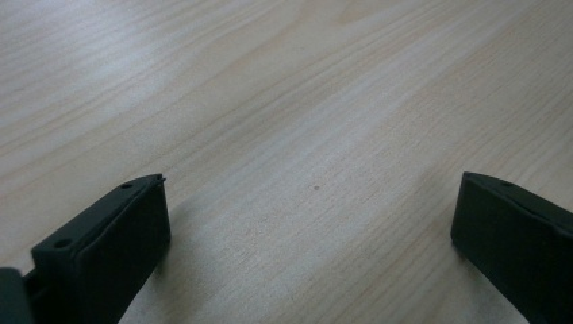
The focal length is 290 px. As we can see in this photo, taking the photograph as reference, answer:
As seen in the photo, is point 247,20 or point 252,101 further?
point 247,20

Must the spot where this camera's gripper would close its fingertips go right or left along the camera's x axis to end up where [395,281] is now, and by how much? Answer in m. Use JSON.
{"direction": "right", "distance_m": 0.025}

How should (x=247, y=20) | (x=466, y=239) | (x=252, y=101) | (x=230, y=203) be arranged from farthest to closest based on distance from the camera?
(x=247, y=20)
(x=252, y=101)
(x=230, y=203)
(x=466, y=239)

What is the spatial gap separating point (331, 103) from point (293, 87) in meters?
0.018

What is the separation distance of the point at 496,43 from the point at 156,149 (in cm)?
16.4

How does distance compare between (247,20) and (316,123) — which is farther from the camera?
(247,20)

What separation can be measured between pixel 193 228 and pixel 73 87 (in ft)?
0.287

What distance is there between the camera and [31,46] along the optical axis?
0.453 feet

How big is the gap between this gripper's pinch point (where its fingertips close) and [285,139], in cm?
1.9

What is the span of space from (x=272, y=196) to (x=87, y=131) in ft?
0.262

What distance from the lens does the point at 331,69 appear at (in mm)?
133

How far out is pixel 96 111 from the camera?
12.2cm

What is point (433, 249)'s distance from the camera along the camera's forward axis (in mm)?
98

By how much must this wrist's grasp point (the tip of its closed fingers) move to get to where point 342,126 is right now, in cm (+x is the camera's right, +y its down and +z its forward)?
(1.3, -2.2, 0.6)

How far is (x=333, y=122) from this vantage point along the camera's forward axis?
0.395 ft

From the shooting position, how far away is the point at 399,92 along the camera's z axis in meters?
0.128

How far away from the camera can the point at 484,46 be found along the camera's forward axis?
14.0cm

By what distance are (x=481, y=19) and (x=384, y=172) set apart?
107 mm

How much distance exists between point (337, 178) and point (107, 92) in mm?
104

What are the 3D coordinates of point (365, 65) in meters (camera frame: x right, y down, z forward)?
(0.036, -0.045, 0.134)

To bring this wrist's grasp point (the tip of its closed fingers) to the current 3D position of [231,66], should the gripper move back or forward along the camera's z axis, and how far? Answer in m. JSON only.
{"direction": "forward", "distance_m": 0.020}

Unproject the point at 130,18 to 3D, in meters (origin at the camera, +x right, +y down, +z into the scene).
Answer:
(-0.079, -0.073, 0.148)

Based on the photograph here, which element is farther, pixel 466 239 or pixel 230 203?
pixel 230 203

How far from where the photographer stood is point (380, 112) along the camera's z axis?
123 millimetres

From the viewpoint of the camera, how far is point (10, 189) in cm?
10.6

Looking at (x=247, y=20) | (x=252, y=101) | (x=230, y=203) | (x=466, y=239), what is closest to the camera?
(x=466, y=239)

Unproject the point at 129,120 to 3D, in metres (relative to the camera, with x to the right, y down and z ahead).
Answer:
(-0.065, -0.017, 0.120)
